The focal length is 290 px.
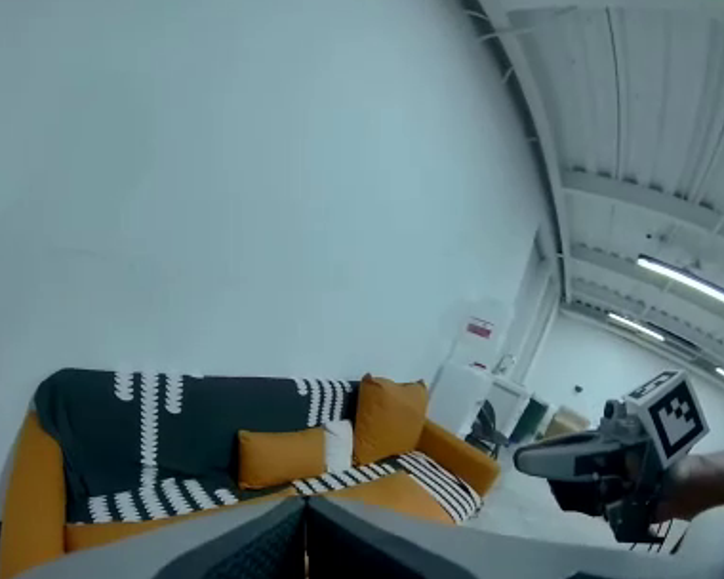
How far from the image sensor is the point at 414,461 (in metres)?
1.24

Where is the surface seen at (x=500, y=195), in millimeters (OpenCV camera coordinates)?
(959, -669, 2001)

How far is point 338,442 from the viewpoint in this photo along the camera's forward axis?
3.264 feet

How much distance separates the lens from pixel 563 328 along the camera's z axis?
16.026 feet

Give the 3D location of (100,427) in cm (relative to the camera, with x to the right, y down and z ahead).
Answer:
(-60.4, 29.9, 44.1)

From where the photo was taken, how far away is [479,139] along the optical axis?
1.64 meters

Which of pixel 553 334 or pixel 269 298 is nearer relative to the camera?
pixel 269 298

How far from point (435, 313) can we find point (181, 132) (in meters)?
1.46

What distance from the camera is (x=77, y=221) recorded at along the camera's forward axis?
44.1 cm

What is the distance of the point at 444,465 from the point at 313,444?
2.544ft

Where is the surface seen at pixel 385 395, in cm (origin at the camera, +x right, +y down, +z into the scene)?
(10.5, 41.5, 110.2)

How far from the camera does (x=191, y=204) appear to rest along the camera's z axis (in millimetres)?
637

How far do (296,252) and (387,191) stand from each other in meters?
0.48

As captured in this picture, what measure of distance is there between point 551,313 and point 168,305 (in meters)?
5.80

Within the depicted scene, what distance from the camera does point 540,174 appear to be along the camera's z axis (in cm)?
270.4

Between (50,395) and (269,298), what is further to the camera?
(269,298)

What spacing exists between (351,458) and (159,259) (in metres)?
0.98

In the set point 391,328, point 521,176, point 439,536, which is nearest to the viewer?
point 439,536

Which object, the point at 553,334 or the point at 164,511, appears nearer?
the point at 164,511

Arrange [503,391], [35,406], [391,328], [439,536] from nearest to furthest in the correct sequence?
[439,536], [35,406], [391,328], [503,391]

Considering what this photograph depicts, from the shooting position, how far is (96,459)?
0.41 m

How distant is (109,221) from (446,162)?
141.4 centimetres

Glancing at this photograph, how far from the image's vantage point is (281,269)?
2.843 ft
